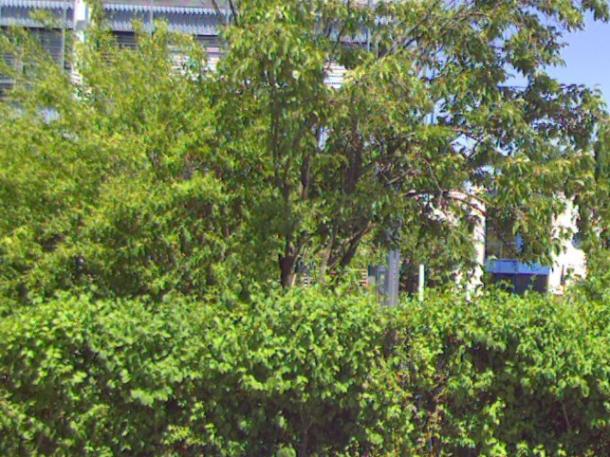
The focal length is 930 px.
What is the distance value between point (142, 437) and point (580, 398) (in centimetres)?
373

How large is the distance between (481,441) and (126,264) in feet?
11.4

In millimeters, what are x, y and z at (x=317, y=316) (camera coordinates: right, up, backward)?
(120, -706, -7877)

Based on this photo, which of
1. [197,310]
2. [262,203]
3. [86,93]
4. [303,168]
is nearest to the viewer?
[197,310]

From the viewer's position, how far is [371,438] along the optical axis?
7897mm

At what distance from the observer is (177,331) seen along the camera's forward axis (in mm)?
7931

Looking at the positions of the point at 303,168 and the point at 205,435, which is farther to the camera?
the point at 303,168

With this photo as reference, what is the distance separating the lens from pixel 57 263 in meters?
9.03

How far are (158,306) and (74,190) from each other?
1.64 meters

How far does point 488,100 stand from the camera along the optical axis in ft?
36.6

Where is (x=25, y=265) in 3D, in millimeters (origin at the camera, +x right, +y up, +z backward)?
(-2480, -326, -8803)

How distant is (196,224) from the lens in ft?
33.2

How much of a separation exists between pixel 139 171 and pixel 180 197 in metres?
0.82

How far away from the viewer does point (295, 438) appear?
804 centimetres

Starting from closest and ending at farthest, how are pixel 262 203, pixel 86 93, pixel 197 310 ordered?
pixel 197 310 < pixel 262 203 < pixel 86 93

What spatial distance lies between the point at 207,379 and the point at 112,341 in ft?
3.31

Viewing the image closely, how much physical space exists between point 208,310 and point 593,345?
10.7 feet

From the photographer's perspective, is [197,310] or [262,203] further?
[262,203]

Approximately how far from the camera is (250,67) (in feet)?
27.8

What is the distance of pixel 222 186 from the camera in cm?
1019

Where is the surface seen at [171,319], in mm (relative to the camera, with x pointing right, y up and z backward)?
(-1092, -734, -8006)

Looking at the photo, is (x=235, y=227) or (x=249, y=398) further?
(x=235, y=227)

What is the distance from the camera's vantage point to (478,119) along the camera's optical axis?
10.8 meters
